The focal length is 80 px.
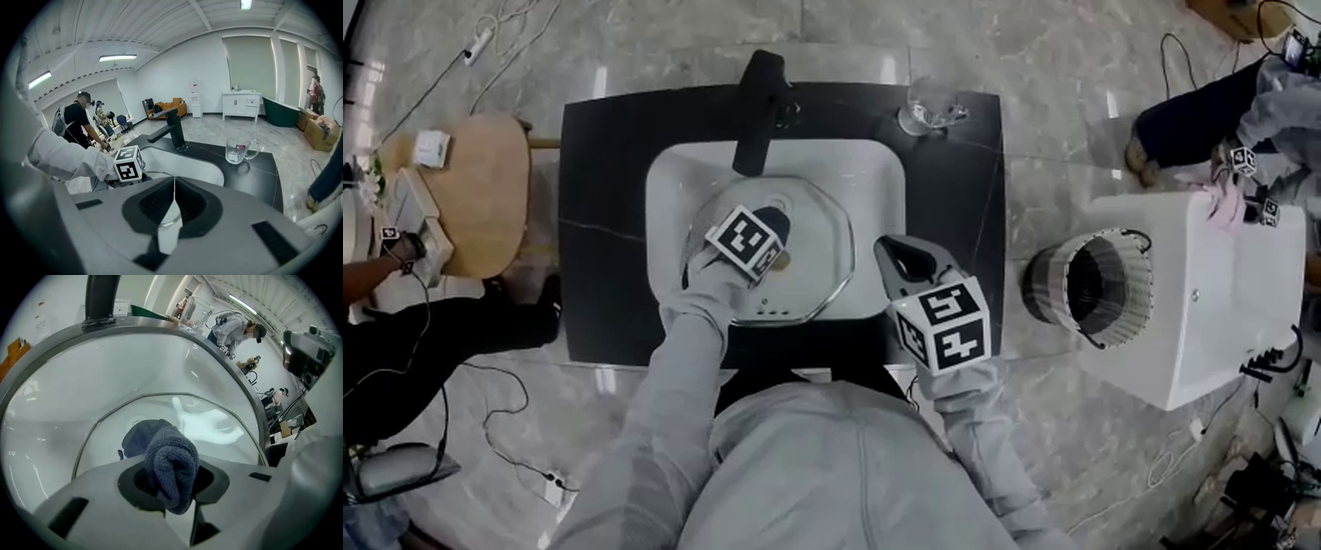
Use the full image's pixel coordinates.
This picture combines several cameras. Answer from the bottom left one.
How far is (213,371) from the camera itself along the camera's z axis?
0.20 metres

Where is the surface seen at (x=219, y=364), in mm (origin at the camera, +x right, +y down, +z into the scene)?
(135, -131, 185)

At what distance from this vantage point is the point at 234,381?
183 millimetres

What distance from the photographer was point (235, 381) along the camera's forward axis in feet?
0.60

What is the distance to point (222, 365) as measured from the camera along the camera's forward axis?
18.3 centimetres

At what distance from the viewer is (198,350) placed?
0.18 m

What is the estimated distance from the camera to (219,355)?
0.633 feet

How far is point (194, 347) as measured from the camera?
0.593ft

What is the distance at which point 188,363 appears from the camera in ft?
0.66

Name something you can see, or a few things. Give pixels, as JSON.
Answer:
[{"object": "lid", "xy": [213, 423]}, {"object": "dark blue cloth", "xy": [170, 462]}]
